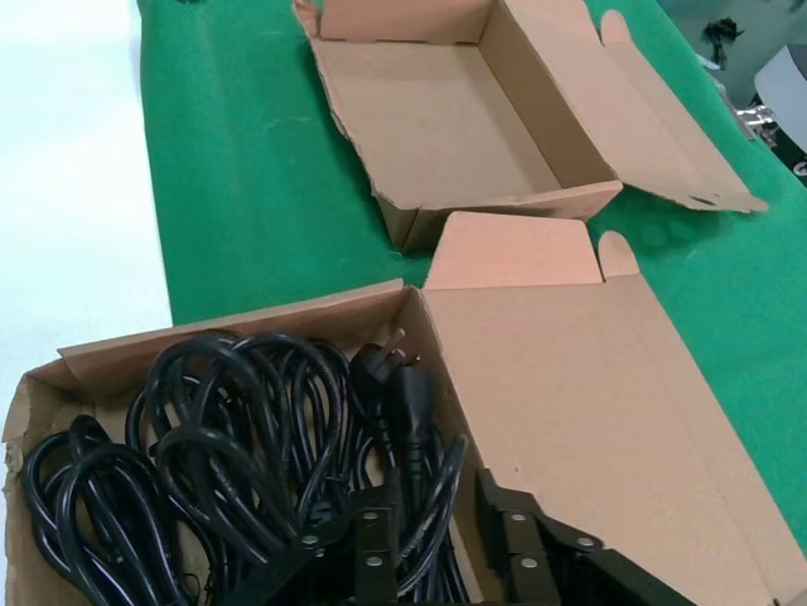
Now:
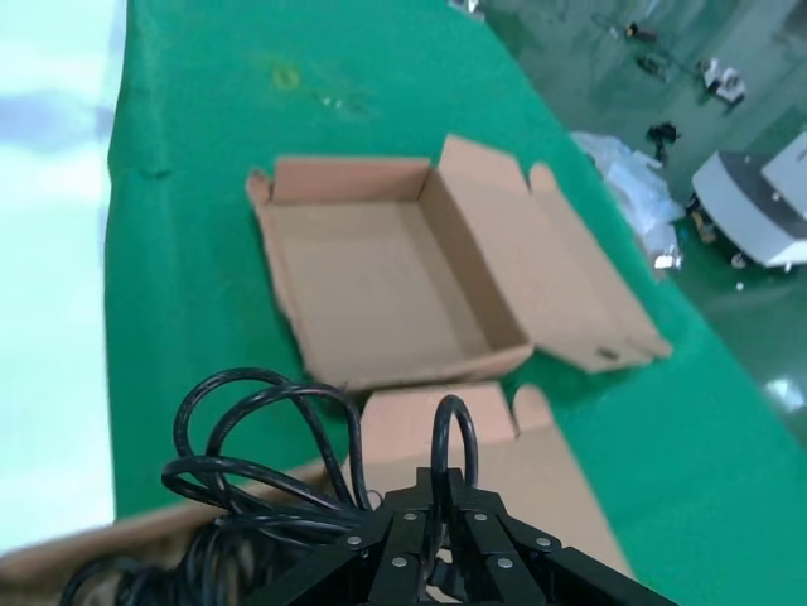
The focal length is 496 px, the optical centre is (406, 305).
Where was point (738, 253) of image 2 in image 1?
[801, 160]
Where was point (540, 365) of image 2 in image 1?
[621, 216]
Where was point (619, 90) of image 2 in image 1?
out of view
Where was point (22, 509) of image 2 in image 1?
[78, 328]
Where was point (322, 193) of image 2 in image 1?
[374, 28]
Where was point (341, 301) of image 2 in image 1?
[402, 140]
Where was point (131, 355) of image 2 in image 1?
[179, 183]
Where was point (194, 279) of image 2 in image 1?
[241, 111]
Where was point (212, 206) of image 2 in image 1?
[254, 39]
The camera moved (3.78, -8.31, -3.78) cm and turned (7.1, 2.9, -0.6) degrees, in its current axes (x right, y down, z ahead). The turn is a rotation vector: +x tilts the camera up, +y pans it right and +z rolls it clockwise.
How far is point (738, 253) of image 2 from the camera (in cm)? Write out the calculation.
Same point in image 1: (801, 160)
Lens distortion: small
With the camera's turn undone = (801, 160) rotated by (-7.1, -2.9, 0.6) degrees = (753, 232)
Parallax in y = 232 - 253 = -21 px
Pixels from centre = 232 - 305 = -73 px
Depth = (focal length * move down - pixels from centre * move ahead) / parallax = (496 * (-8.31) - (-73) * (-3.78)) / (-21) = (-4121.76 - 275.94) / (-21) = -4397.7 / (-21) = 209.4 cm
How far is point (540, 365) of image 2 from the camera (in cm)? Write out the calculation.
Same point in image 1: (621, 216)
Lens distortion: small
With the camera's turn undone = (621, 216) rotated by (-7.1, -2.9, 0.6) degrees = (590, 282)
Parallax in y = 282 - 365 = -83 px
Pixels from centre = 282 - 305 = -23 px
Depth = (focal length * move down - pixels from centre * move ahead) / parallax = (496 * (-8.31) - (-23) * (-3.78)) / (-83) = (-4121.76 - 86.94) / (-83) = -4208.7 / (-83) = 50.7 cm
